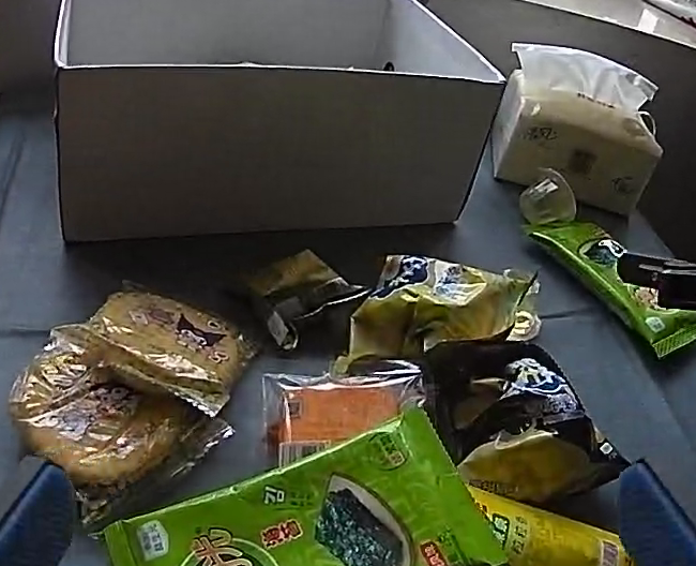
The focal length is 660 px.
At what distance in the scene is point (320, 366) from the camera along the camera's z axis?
1.189 ft

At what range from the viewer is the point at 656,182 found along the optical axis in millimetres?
794

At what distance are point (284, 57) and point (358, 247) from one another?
0.720ft

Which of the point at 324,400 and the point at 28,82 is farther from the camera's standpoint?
the point at 28,82

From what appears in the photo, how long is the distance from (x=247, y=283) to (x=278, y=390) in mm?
87

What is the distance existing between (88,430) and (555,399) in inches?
8.60

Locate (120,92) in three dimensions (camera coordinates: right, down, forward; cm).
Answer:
(-12.6, -10.5, 33.9)

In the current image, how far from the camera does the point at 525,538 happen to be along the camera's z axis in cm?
27.2

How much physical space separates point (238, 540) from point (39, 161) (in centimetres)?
34.0

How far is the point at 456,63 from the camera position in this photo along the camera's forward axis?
47.7 centimetres

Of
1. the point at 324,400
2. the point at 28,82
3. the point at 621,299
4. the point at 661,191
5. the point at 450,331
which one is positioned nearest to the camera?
the point at 324,400

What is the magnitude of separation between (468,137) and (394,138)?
0.057m

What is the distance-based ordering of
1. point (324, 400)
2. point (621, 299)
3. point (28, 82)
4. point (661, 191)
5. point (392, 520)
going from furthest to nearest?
point (661, 191) → point (28, 82) → point (621, 299) → point (324, 400) → point (392, 520)

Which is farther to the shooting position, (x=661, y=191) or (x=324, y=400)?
(x=661, y=191)

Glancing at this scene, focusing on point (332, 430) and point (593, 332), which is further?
point (593, 332)

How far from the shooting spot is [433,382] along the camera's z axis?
325 mm

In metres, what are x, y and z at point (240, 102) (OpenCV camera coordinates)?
(-0.063, -0.105, 0.370)

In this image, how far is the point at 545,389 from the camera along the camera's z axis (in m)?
0.308

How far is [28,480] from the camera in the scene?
9.6 centimetres

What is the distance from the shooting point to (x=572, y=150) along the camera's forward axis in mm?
533

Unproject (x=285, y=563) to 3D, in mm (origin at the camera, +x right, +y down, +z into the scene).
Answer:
(-24, 109, 239)

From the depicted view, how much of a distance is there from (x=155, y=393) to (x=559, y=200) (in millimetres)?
353

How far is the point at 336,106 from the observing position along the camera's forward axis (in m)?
0.394
